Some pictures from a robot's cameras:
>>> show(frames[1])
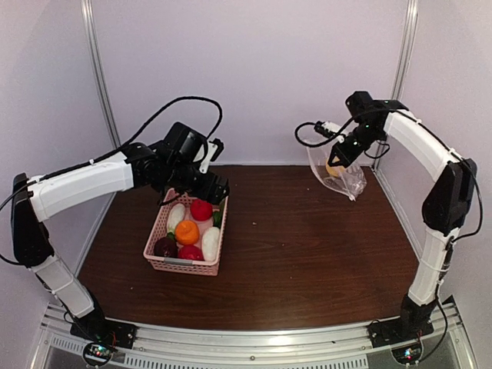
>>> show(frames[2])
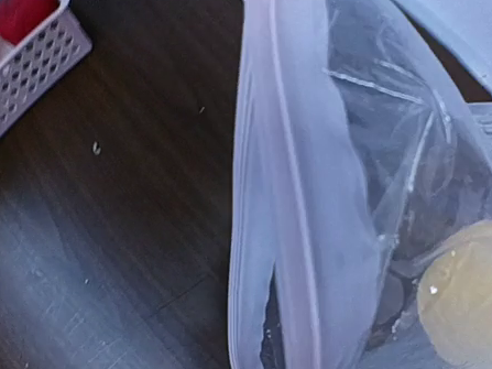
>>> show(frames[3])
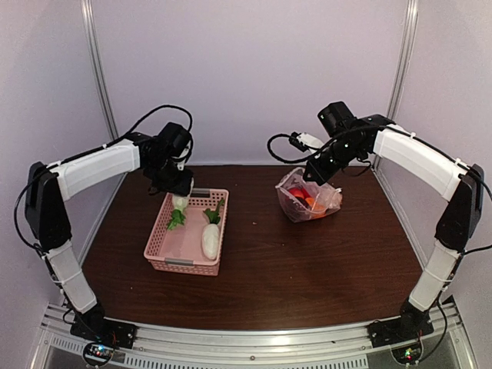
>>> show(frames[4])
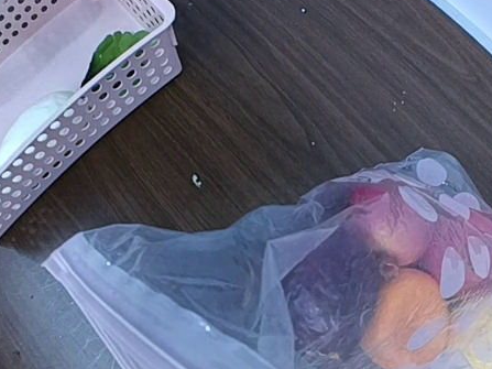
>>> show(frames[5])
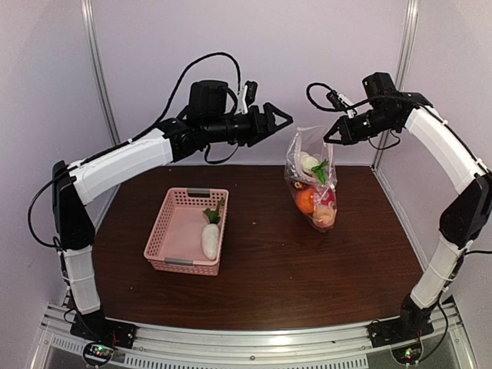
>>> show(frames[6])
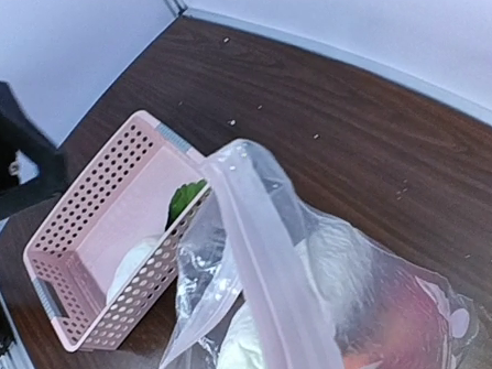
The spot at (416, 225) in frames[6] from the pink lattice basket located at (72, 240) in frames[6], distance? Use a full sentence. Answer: From the spot at (416, 225) in frames[6] to the pink lattice basket located at (72, 240) in frames[6] it is 51.1 cm.
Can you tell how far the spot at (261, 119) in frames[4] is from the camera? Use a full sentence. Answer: The camera's distance to the spot at (261, 119) in frames[4] comes out to 33.7 cm.
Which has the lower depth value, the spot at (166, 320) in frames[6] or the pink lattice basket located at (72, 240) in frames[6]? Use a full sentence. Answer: Looking at the spot at (166, 320) in frames[6] and the pink lattice basket located at (72, 240) in frames[6], the camera sits closer to the spot at (166, 320) in frames[6].
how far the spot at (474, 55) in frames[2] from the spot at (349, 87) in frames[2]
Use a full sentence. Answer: The estimated distance from the spot at (349, 87) in frames[2] to the spot at (474, 55) in frames[2] is 16.4 cm.
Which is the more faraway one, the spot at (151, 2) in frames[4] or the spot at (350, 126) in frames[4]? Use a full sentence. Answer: Of the two, the spot at (151, 2) in frames[4] and the spot at (350, 126) in frames[4], the farther is the spot at (350, 126) in frames[4].
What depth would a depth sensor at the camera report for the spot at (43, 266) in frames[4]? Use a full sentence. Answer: As far as I can tell, the spot at (43, 266) in frames[4] is 31.8 cm from the camera.
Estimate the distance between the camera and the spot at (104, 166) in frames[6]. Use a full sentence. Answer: As far as I can tell, the spot at (104, 166) in frames[6] is 54.5 cm from the camera.
